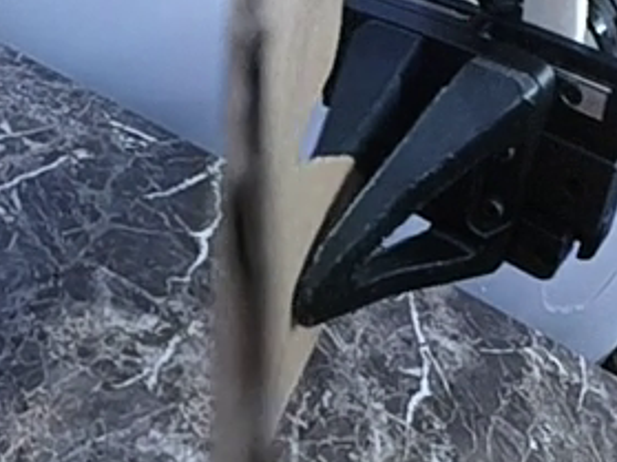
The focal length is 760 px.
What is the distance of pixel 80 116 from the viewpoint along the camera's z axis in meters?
0.547

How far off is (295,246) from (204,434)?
20.7cm

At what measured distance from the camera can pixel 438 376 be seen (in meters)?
0.484

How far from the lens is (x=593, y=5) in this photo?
233 millimetres

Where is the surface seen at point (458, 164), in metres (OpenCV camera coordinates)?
(0.037, -0.016, 0.184)

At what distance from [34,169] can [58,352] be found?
0.534 ft

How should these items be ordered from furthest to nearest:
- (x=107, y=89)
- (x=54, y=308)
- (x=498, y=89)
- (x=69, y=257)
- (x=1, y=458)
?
(x=107, y=89), (x=69, y=257), (x=54, y=308), (x=1, y=458), (x=498, y=89)

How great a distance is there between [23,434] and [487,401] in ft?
1.014

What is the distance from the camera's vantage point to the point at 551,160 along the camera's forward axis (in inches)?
8.22

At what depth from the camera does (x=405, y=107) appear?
20.4cm

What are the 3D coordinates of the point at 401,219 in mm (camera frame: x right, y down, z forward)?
(22, -3, 181)

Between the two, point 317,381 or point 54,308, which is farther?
point 317,381

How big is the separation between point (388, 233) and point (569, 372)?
456 millimetres

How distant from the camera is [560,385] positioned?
552 mm

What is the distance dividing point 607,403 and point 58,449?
17.16 inches

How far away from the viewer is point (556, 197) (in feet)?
0.698

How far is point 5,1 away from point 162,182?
0.294m

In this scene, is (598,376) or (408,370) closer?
(408,370)

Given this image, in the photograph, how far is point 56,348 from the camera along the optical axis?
1.123 feet

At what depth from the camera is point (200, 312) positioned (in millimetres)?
421

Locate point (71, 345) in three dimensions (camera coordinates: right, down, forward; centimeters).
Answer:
(-11.3, 5.6, 34.9)

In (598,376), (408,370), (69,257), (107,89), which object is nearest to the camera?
(69,257)

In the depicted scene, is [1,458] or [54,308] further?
[54,308]
